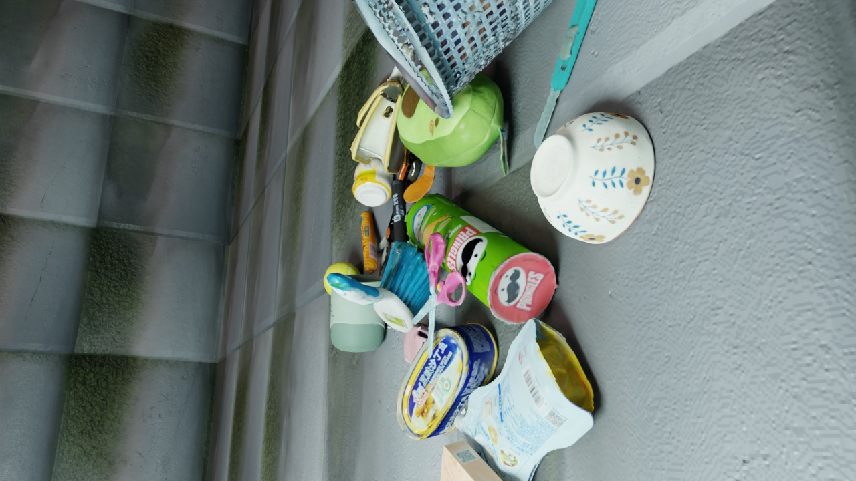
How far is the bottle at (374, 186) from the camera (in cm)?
98.9
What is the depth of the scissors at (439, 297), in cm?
63.4
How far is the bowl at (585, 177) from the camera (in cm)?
52.1
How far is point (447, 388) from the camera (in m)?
0.65
